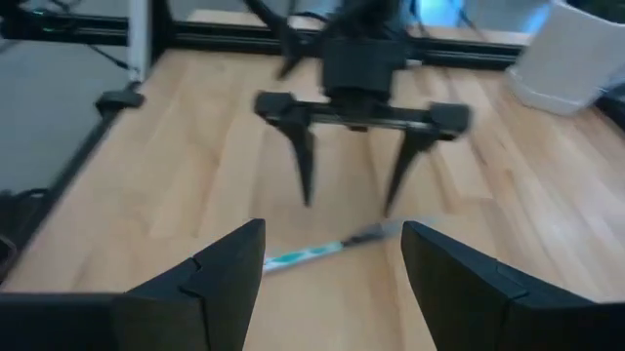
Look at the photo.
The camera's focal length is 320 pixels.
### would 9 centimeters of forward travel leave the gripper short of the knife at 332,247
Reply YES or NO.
YES

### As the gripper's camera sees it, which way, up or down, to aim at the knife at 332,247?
Down

